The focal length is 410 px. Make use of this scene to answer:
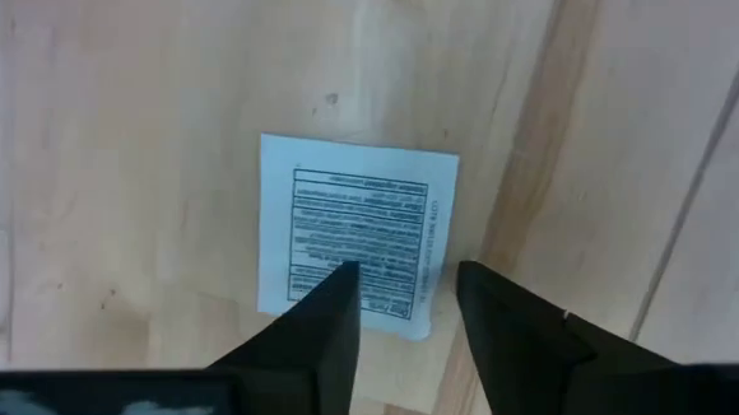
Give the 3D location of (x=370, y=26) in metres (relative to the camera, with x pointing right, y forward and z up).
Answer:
(0.000, 0.081, 0.035)

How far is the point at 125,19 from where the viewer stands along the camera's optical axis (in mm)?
87

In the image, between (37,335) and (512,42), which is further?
(37,335)

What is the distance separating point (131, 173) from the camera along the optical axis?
3.77 inches

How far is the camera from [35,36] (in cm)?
9.1

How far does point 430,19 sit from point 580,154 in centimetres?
4.0

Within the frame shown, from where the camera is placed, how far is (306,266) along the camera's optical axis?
9.6 centimetres

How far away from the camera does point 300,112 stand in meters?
0.087

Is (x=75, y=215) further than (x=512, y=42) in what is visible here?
Yes

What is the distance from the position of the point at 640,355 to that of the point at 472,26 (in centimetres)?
6.3

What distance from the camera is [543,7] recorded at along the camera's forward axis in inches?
3.00

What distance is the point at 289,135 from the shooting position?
0.089m

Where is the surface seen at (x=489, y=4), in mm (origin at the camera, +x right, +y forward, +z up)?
(23, 77, 38)

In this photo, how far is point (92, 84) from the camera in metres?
0.092
